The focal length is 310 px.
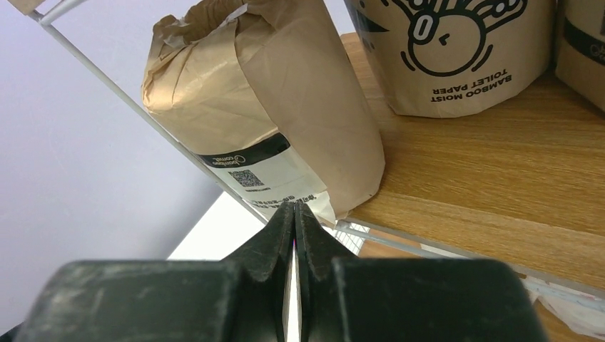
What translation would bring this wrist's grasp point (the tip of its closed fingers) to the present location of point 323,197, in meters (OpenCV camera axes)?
(0.015, -0.004, 0.015)

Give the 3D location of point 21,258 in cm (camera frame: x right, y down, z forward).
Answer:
(-46.6, 14.7, 51.1)

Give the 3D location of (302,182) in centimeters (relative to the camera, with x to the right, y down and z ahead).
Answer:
(0.1, 0.6, 15.5)

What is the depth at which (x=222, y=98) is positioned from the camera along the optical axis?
0.118 m

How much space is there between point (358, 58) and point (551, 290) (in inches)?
8.62

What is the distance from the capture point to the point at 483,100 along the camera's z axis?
6.65 inches

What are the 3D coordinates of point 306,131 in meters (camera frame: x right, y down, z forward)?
(0.003, -0.017, 0.137)

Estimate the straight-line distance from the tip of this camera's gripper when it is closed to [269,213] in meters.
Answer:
0.038

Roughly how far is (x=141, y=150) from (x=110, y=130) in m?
0.063

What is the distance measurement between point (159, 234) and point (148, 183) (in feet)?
0.396

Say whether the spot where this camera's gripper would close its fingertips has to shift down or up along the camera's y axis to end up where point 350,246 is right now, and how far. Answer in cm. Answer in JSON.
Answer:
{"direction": "down", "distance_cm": 8.9}

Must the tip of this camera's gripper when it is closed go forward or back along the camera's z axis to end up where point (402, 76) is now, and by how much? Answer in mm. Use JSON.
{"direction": "forward", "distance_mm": 26}

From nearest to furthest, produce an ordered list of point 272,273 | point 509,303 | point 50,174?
point 509,303
point 272,273
point 50,174

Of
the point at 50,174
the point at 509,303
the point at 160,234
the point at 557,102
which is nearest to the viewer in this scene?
the point at 509,303

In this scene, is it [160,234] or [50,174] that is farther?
[160,234]

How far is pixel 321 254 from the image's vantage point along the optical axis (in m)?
0.084

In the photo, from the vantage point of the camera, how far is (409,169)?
0.599 ft

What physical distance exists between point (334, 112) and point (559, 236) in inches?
4.28

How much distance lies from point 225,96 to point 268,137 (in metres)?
0.025

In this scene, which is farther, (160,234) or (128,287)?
(160,234)

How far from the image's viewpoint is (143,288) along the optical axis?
0.032m

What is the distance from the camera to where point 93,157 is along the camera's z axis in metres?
0.534

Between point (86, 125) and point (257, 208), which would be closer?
point (257, 208)

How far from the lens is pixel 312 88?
131 mm

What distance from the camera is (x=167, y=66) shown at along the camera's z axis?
13.7 cm

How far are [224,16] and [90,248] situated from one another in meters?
0.592

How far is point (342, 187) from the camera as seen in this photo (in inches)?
6.46
